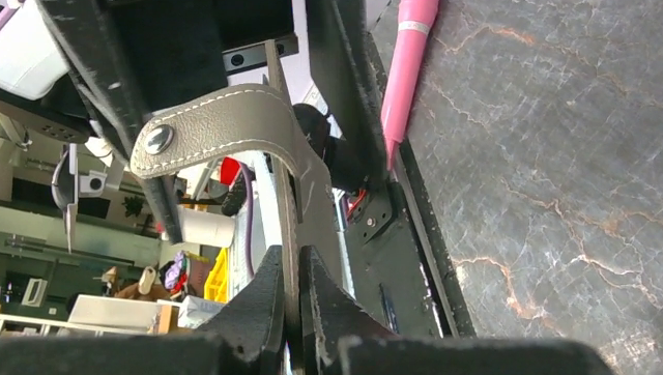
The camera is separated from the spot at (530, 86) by 0.404m.
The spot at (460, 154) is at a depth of 0.458m.
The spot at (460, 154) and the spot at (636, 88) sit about 0.162m from each other.
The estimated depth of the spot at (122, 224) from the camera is 5.400m.
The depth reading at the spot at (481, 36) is 0.477m.
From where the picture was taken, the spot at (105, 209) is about 5.366m away.
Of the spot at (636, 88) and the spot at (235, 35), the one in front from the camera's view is the spot at (235, 35).
